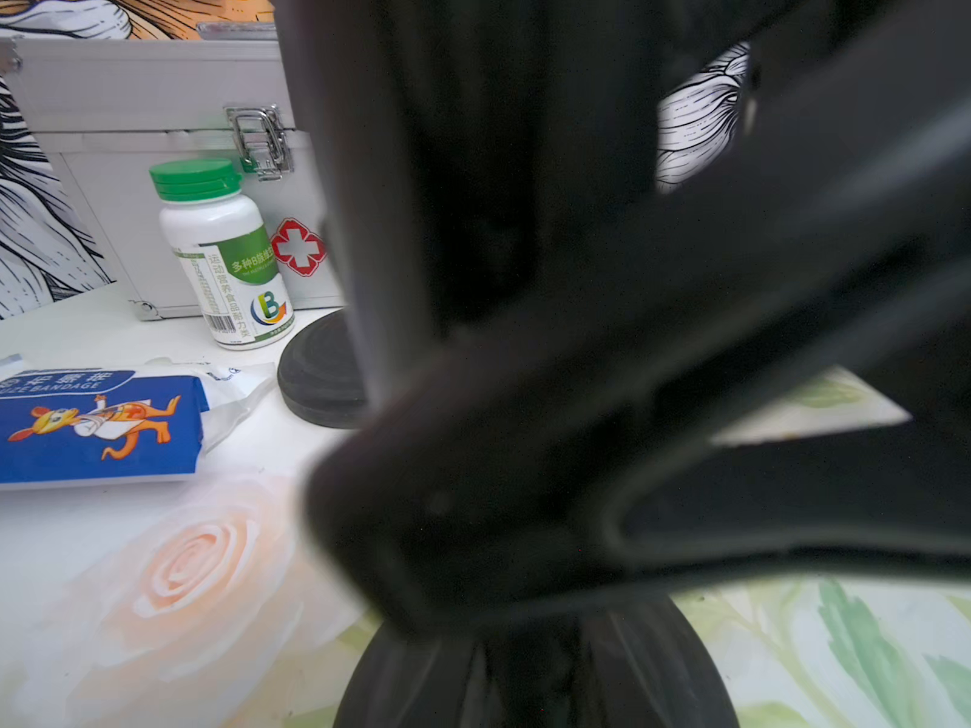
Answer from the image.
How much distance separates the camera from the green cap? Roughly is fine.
23 centimetres

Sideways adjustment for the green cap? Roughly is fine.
left: 20 centimetres

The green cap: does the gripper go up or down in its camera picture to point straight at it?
up

